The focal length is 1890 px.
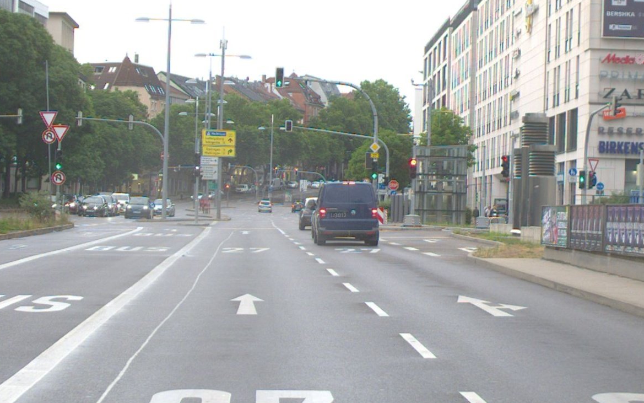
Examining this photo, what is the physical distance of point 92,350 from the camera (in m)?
17.7

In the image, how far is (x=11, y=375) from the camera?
15.6 meters

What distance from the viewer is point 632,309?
83.5 ft

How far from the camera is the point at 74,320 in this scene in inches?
876

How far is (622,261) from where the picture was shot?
34.4m

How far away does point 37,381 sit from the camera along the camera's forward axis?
1511cm

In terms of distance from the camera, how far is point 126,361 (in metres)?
16.9

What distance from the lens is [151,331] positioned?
67.7 ft

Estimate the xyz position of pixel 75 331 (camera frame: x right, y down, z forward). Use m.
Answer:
(-2.67, 1.40, 20.37)

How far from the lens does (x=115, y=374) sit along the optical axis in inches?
625
